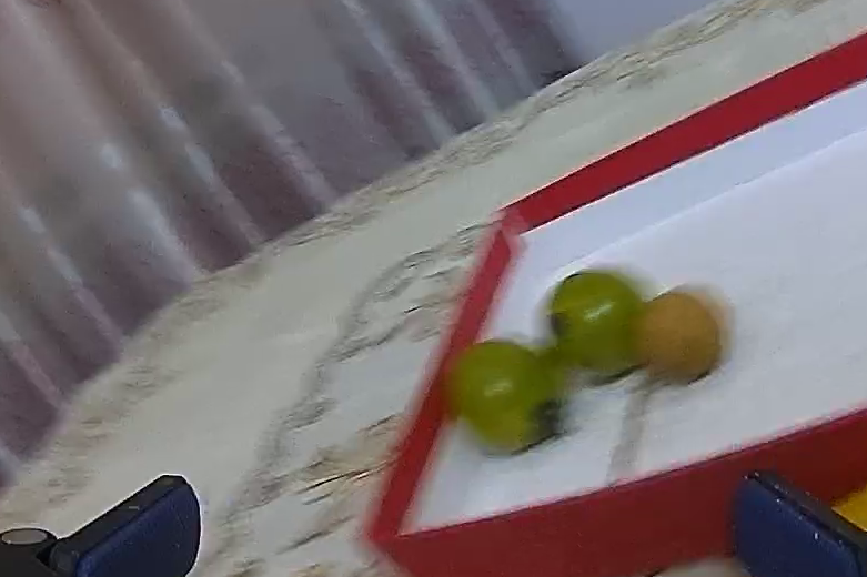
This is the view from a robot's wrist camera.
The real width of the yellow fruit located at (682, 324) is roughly 2.5cm.
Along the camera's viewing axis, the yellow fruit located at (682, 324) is 22.5cm out.
